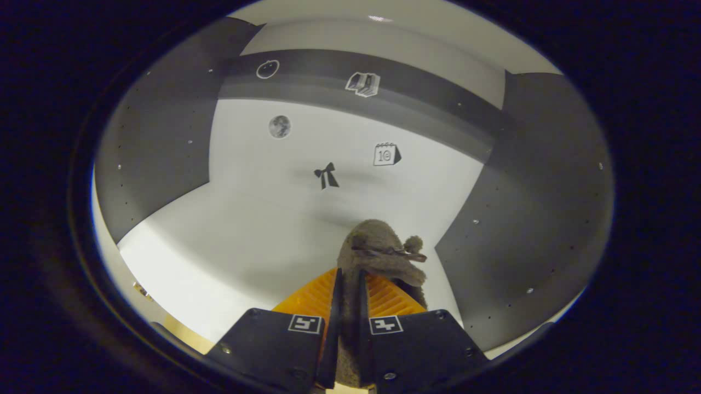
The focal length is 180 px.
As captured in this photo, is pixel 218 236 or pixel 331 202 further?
pixel 331 202

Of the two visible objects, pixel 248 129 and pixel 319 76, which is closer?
pixel 319 76

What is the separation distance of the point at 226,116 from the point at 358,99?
24.3 cm

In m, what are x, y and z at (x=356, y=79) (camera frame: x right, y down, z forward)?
(0.006, -0.201, 0.196)

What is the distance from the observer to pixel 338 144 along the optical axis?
245 millimetres

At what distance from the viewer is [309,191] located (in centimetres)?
28.4

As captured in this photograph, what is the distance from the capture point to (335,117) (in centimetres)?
22.7

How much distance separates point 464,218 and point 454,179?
0.078m

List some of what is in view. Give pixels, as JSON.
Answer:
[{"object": "stuffed animal", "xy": [383, 252]}]

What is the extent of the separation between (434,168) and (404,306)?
0.230 meters

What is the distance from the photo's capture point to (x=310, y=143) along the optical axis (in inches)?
9.74

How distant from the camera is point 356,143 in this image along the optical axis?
0.797ft

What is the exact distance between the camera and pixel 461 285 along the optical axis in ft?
0.641

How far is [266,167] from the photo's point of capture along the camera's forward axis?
0.884 feet

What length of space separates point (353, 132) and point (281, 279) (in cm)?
23.9

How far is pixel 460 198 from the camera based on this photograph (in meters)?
0.263

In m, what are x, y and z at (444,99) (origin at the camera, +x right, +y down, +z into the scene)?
(0.140, -0.174, 0.194)
